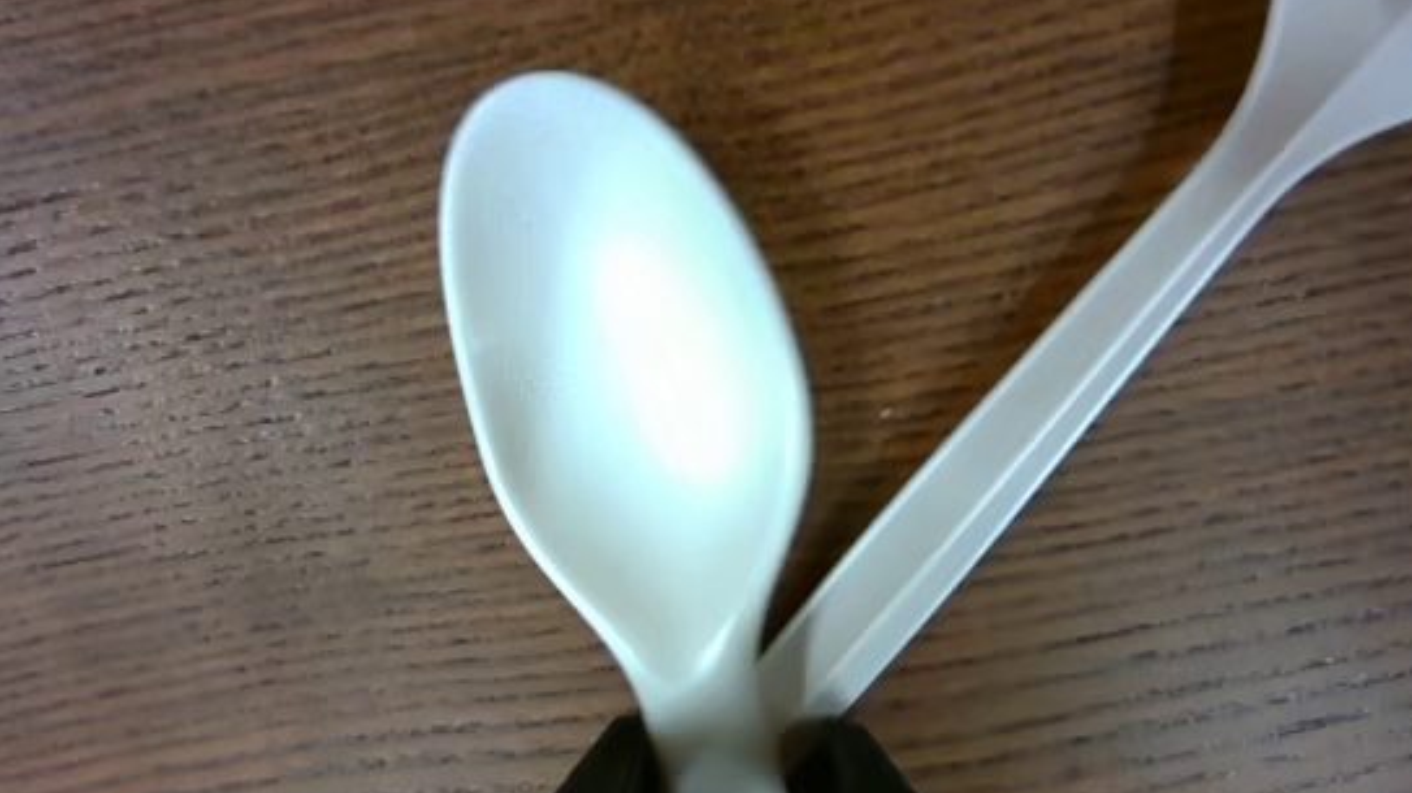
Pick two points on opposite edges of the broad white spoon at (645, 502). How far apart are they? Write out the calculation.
Real size ~ 3.1 cm
Edges: (520, 537), (810, 457)
Size in the image = sqrt((810 - 520)**2 + (537 - 457)**2) = 301 px
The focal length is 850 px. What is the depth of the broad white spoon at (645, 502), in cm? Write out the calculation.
Distance from the camera = focal length * real size / size in the image = 850 * 3.1 / 301 = 8.8 cm
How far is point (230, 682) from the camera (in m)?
0.098
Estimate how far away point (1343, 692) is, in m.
0.094
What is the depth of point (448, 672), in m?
0.097
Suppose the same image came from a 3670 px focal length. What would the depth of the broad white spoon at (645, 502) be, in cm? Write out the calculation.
Distance from the camera = focal length * real size / size in the image = 3670 * 3.1 / 301 = 37.8 cm
